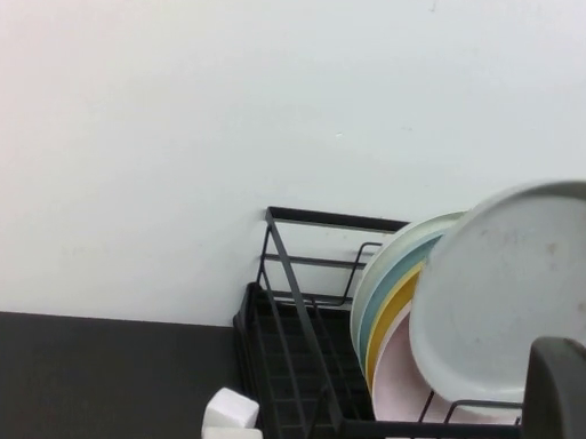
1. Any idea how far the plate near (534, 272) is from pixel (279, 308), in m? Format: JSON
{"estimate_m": 0.335}
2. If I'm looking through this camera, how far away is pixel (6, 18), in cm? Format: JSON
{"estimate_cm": 60.6}
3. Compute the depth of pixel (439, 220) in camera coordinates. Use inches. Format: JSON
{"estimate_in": 23.4}
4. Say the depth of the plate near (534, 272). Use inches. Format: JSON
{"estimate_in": 19.4}
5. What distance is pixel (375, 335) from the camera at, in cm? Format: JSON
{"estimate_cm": 55.6}
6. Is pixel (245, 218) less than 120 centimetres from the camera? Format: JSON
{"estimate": true}
